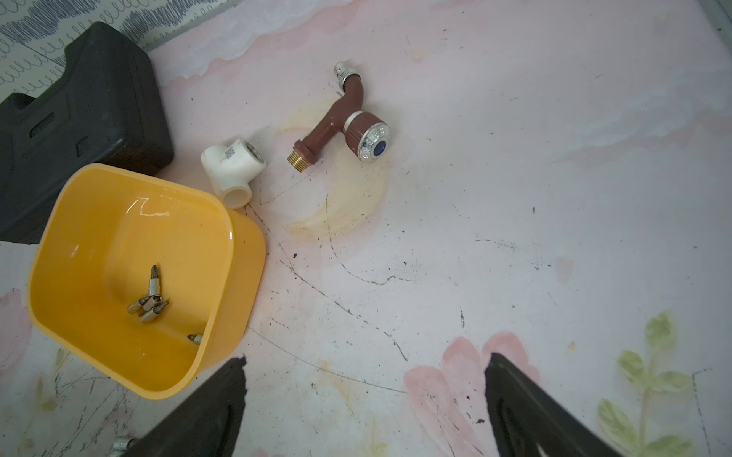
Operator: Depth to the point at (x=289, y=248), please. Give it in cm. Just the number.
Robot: 26.9
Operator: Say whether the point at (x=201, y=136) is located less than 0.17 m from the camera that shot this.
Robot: No.
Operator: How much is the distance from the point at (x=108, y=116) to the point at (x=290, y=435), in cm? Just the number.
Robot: 36.5
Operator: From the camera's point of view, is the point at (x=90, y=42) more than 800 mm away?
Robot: No.
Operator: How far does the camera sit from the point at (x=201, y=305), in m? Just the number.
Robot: 0.283
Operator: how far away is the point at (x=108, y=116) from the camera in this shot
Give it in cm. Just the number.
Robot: 28.1
